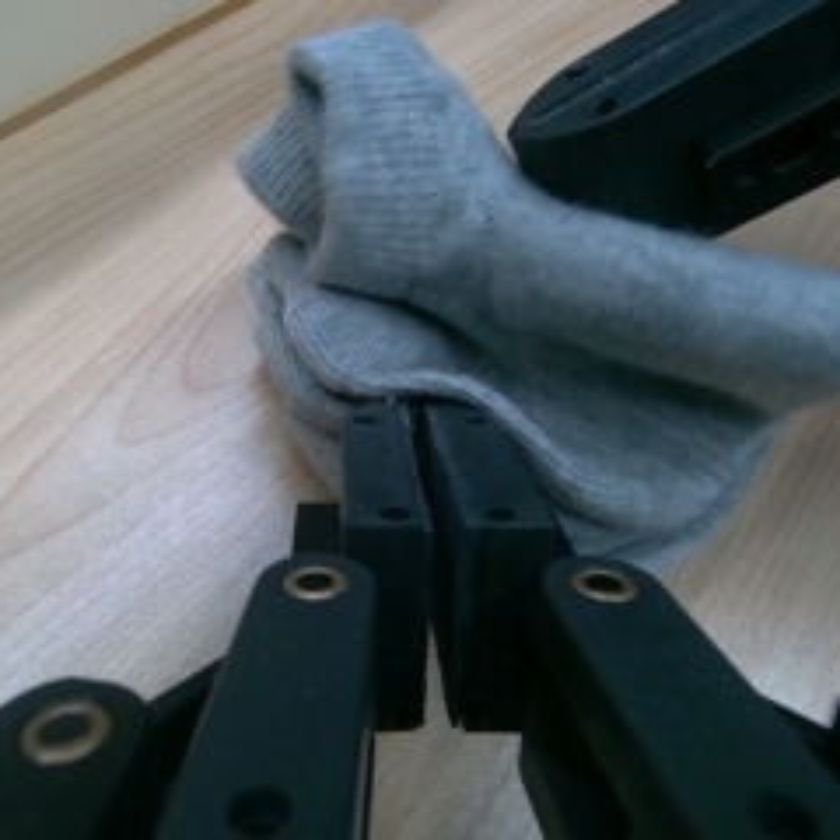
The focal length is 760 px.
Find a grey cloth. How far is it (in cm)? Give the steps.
Location: (635, 341)
Opposite edges: (253, 194), (758, 468)
Size in pixels = sqrt((758 - 253)^2 + (468 - 194)^2) = 575 px
True size: about 7.6 cm
Distance = focal length * true size / size in pixels = 760 * 7.6 / 575 = 10.0 cm
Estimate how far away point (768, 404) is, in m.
0.086
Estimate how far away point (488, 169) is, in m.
0.091
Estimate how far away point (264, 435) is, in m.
0.130
